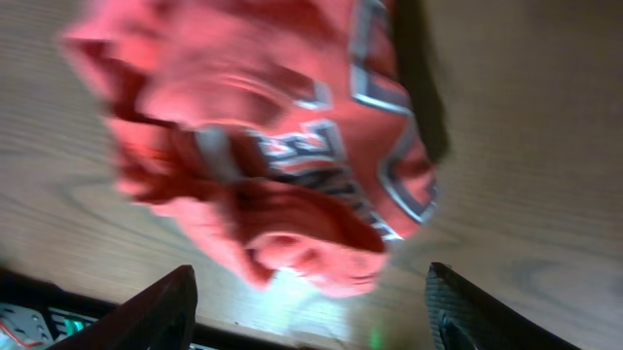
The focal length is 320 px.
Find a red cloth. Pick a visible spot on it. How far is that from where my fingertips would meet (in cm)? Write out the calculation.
Where the fingertips would meet: at (307, 289), depth ≈ 9.5 cm
Red cloth: at (271, 154), depth ≈ 16.1 cm
Ahead = object depth - fingertip depth = 16.1 - 9.5 = 6.6 cm
Right of the fingertips ≈ -1.9 cm
Down from the fingertips ≈ -4.5 cm
Straight-line distance = √(ahead² + right² + down²) = √(6.6² + (-1.9)² + (-4.5)²) = 8.2 cm
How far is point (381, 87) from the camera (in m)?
0.153
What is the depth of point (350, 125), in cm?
15.7
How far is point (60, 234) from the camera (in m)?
0.341
